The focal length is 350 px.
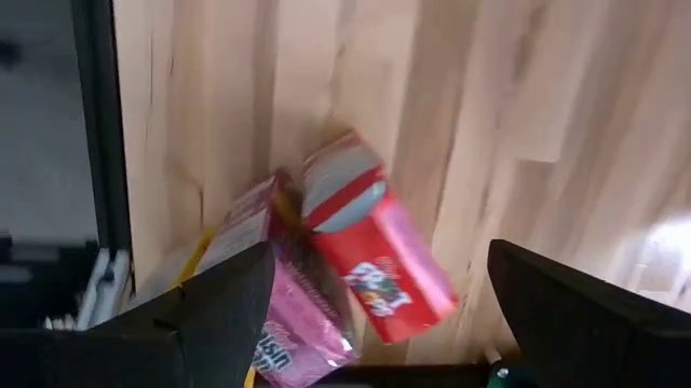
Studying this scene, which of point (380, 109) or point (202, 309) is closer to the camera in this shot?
point (202, 309)

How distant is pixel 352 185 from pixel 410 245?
34mm

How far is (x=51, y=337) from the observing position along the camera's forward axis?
3.6cm

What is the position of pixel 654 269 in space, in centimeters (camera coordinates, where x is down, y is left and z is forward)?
(7.2, -28.2, 32.6)

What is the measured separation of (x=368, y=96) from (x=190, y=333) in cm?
20.7

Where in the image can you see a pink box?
(275, 313)

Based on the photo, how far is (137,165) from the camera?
0.781ft

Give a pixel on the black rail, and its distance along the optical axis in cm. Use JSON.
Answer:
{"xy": [103, 140], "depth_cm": 23.0}

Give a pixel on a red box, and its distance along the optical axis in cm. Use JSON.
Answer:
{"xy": [373, 253], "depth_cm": 13.8}

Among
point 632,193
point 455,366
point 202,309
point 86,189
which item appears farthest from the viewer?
point 455,366

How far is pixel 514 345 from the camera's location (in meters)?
0.335

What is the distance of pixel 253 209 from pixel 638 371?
167 mm

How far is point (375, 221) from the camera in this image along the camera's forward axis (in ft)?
0.440

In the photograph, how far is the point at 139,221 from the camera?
0.251 m

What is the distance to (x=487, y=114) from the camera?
0.844ft

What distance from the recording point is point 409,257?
14.3cm

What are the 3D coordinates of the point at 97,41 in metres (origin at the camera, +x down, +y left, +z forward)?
(-0.092, 0.155, 0.211)

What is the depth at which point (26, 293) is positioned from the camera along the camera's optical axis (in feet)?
0.849

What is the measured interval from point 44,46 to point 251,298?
0.759 feet

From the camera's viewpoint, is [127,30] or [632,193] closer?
[127,30]
